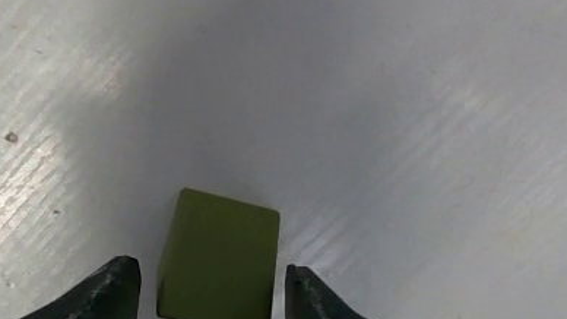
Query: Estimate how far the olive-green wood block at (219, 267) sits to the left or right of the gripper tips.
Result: right by 0.3 cm
